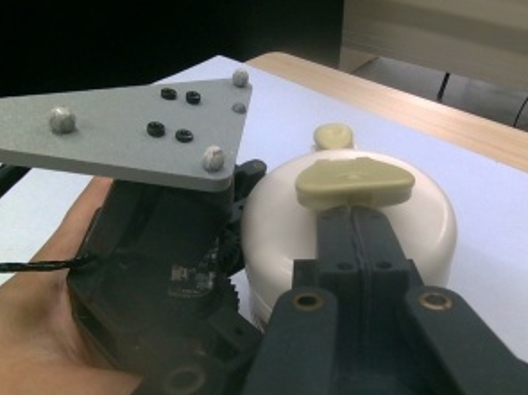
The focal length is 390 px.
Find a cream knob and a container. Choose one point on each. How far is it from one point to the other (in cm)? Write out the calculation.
Cream knob: pixel (353, 181), depth: about 10.1 cm
Container: pixel (294, 215), depth: about 11.8 cm
Difference across the image: about 1.8 cm
Depth difference = 11.8 - 10.1 = 1.7 cm
Distance = sqrt(difference across the image^2 + depth difference^2) = sqrt(1.8^2 + 1.7^2) = 2.5 cm
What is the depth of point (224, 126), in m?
0.110
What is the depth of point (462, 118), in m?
0.438
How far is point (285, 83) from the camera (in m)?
0.469
